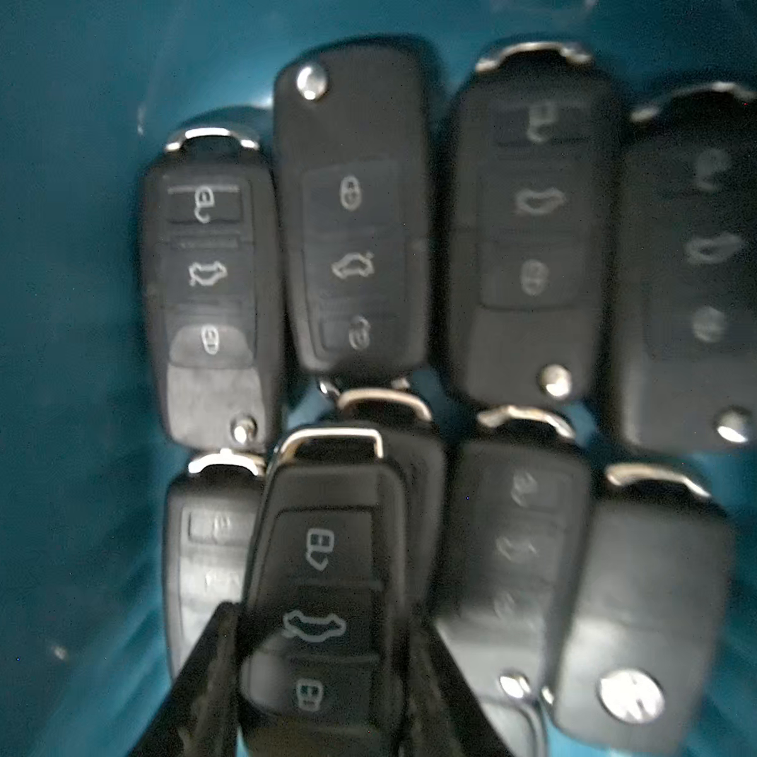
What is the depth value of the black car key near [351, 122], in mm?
Maybe 84 mm.
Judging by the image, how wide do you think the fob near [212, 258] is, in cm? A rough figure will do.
I'd estimate 3 cm.
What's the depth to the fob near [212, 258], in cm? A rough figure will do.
Roughly 9 cm from the viewpoint.
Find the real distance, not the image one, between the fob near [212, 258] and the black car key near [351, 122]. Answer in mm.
Straight line: 38 mm.
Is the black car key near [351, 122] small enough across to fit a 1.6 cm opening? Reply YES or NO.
NO.
